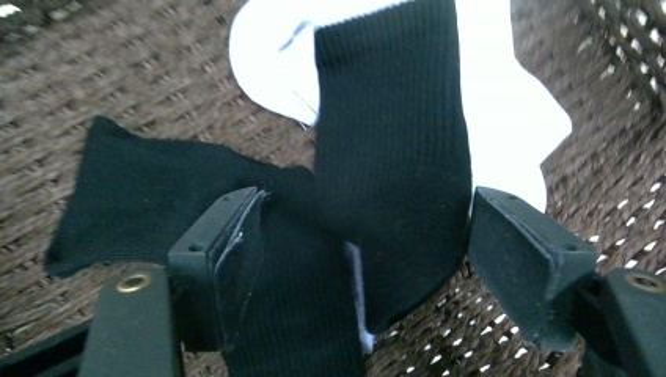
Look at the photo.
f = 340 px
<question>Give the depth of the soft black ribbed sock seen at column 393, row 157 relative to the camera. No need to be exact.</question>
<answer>15 centimeters.</answer>
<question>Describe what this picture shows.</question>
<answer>Black ribbed fabric items that look like socks and some white cloth lie on a brown woven surface, with a dark two-fingered gripper reaching in from the bottom.</answer>
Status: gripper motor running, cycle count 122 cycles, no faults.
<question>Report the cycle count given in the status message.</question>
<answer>122 cycles</answer>
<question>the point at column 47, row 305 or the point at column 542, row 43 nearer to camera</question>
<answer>The point at column 47, row 305.</answer>
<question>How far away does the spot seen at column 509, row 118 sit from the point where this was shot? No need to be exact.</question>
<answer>19 centimeters.</answer>
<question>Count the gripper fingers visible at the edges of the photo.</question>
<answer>Two gripper fingers</answer>
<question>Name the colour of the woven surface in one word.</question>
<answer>Brown</answer>
